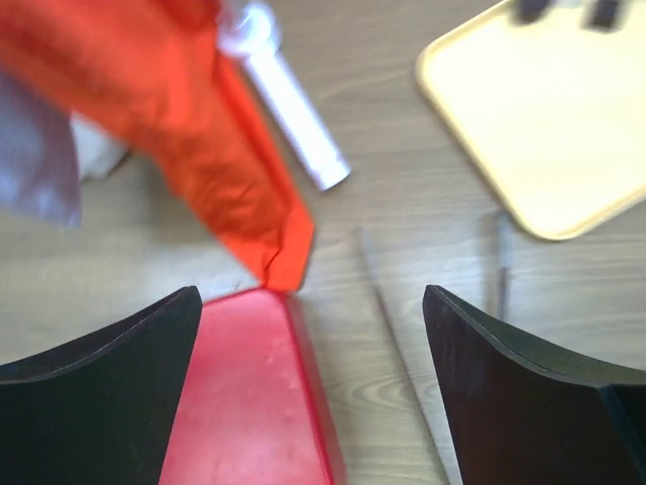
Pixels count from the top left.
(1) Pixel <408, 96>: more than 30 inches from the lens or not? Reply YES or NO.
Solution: NO
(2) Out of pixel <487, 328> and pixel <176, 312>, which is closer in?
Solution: pixel <487, 328>
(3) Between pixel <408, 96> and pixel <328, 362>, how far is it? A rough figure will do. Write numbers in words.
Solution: ten inches
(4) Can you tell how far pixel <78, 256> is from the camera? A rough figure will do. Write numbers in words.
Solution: sixteen inches
